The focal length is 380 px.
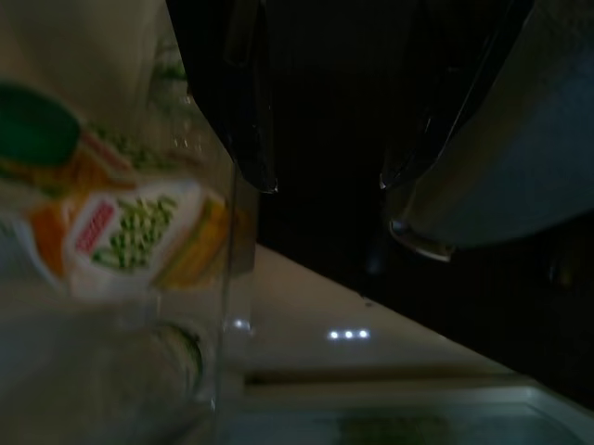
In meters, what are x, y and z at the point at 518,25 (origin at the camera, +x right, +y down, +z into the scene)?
(0.040, -0.035, 0.067)

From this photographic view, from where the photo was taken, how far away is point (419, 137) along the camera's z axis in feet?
0.275

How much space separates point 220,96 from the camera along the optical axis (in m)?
0.073

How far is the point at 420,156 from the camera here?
3.40 inches

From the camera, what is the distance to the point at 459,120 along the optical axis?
0.245 ft

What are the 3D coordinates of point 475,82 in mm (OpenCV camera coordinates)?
(32, -24, 67)

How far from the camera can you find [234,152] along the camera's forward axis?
0.281 ft

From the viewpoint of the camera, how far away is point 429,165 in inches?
3.57

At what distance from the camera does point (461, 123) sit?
75mm

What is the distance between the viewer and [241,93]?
0.072 meters

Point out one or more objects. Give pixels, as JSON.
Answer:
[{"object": "clear bin wall", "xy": [218, 307]}, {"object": "pea-labelled pack", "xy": [122, 233]}]
